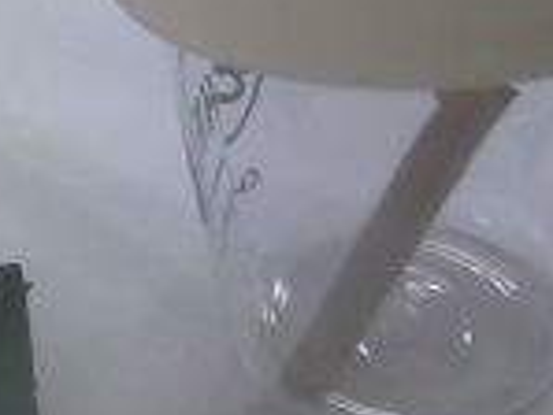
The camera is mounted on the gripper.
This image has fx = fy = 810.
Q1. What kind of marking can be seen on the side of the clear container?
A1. It has dark, curly lettering or line designs on its side.

Q2. Is the spot at [395, 301] less than 30cm from the camera? Answer in JSON.
A2. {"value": true}

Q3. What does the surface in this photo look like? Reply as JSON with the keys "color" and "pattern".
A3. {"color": "pale grey or white", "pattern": "plain"}

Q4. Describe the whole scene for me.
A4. A clear, see-through container with a beige top stands on a pale surface, seen from above at an angle. A brownish straw-like tube slants down inside it. Part of a dark green object shows at the lower left edge, and the picture is rather blurry.

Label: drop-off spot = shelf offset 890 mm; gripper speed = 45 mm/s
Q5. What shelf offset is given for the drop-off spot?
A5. 890 mm

Q6. How far off is the beige straw at [387, 250] from whoever took this picture (cm)? Answer in JSON.
A6. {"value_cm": 13.3}

